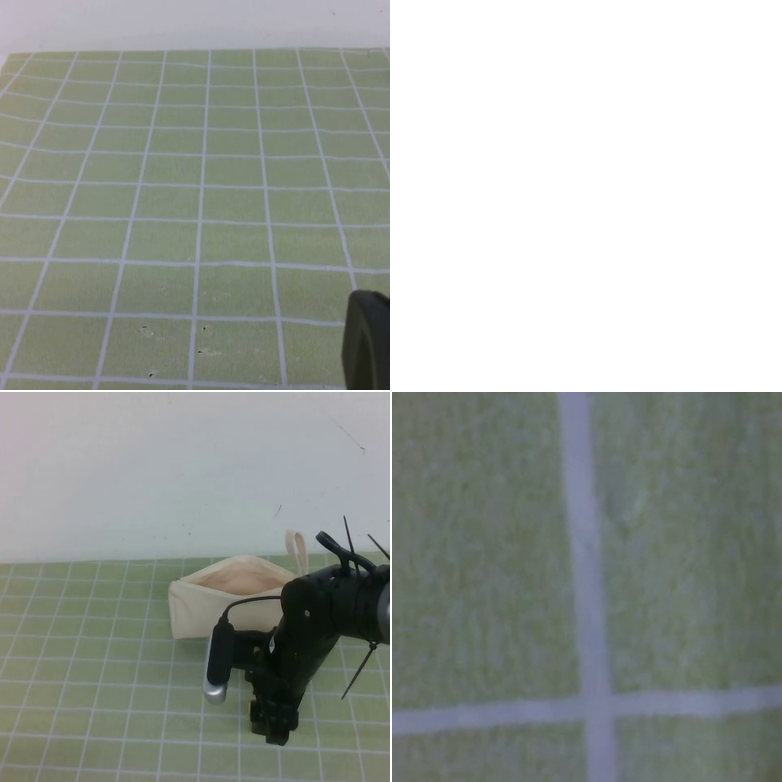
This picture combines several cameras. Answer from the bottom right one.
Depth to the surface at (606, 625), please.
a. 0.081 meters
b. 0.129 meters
b.
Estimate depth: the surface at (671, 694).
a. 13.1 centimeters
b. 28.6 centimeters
a.
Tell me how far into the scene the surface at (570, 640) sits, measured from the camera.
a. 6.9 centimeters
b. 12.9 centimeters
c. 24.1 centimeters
b.
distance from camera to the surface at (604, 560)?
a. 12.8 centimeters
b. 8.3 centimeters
a.
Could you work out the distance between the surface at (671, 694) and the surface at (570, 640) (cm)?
1.4 centimeters
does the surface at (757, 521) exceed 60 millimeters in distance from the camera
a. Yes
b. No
a.
